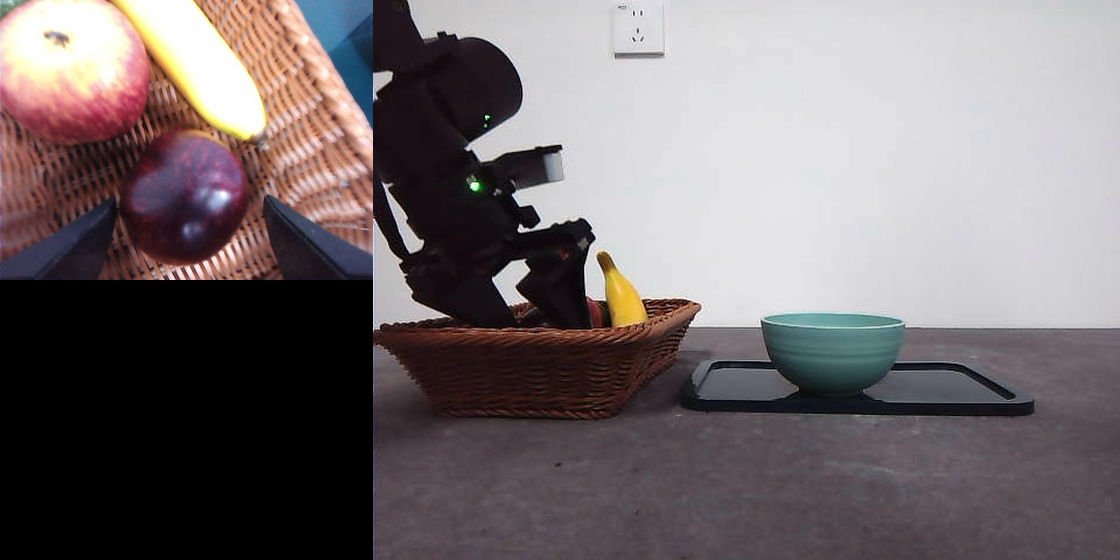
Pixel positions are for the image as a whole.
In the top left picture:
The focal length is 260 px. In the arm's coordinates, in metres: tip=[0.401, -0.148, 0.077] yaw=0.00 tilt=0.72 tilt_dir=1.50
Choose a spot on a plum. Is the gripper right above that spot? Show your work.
Plum: at (185, 196)
Where the gripper would land: (193, 203)
Offset right in the image ≈ -0.004 m
Offset up in the image ≈ 0.000 m
Image right, in the arm's axes = (cos(yaw), sin(yaw)) = (cos(0.00), sin(0.00)) = (1.000, 0.000)
Image up, in the arm's axes = (-sin(yaw), cos(yaw)) = (0.000, 1.000)
Move = offset right × image right + offset up × image up = -0.004 × (1.000, 0.000) + 0.000 × (0.000, 1.000) = (-0.004, 0.000) m
Goal = tip + move = (0.401, -0.148) + (-0.004, 0.000) = (0.397, -0.148) m
Distance to move = √((-0.004)² + 0.000²) = 0.004 m
Lined up (within 0.02 m)? 0.004 < 0.02, so yes
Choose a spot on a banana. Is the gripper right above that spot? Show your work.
Banana: at (198, 65)
Where the gripper would land: (193, 203)
Offset right in the image ≈ 0.003 m
Offset up in the image ≈ 0.073 m
Image right, in the arm's axes = (cos(yaw), sin(yaw)) = (cos(0.00), sin(0.00)) = (1.000, 0.000)
Image up, in the arm's axes = (-sin(yaw), cos(yaw)) = (0.000, 1.000)
Move = offset right × image right + offset up × image up = 0.003 × (1.000, 0.000) + 0.073 × (0.000, 1.000) = (0.003, 0.073) m
Goal = tip + move = (0.401, -0.148) + (0.003, 0.073) = (0.404, -0.075) m
Distance to move = √(0.003² + 0.073²) = 0.073 m
Lined up (within 0.02 m)? 0.073 ≥ 0.02, so no
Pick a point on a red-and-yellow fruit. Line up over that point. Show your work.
Red-and-yellow fruit: at (70, 65)
Where the gripper would land: (193, 203)
Offset right in the image ≈ -0.051 m
Offset up in the image ≈ 0.050 m
Image right, in the arm's axes = (cos(yaw), sin(yaw)) = (cos(0.00), sin(0.00)) = (1.000, 0.000)
Image up, in the arm's axes = (-sin(yaw), cos(yaw)) = (0.000, 1.000)
Move = offset right × image right + offset up × image up = -0.051 × (1.000, 0.000) + 0.050 × (0.000, 1.000) = (-0.051, 0.050) m
Goal = tip + move = (0.401, -0.148) + (-0.051, 0.050) = (0.350, -0.098) m
Distance to move = √((-0.051)² + 0.050²) = 0.071 m
Lined up before moving (within 0.02 m)? 0.071 ≥ 0.02, so no
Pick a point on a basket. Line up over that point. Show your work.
Basket: at (314, 117)
Where the gripper would land: (193, 203)
Offset right in the image ≈ 0.064 m
Offset up in the image ≈ 0.044 m
Image right, in the arm's axes = (cos(yaw), sin(yaw)) = (cos(0.00), sin(0.00)) = (1.000, 0.000)
Image up, in the arm's axes = (-sin(yaw), cos(yaw)) = (0.000, 1.000)
Move = offset right × image right + offset up × image up = 0.064 × (1.000, 0.000) + 0.044 × (0.000, 1.000) = (0.064, 0.044) m
Goal = tip + move = (0.401, -0.148) + (0.064, 0.044) = (0.465, -0.104) m
Distance to move = √(0.064² + 0.044²) = 0.078 m
Lined up before moving (within 0.02 m)? 0.078 ≥ 0.02, so no
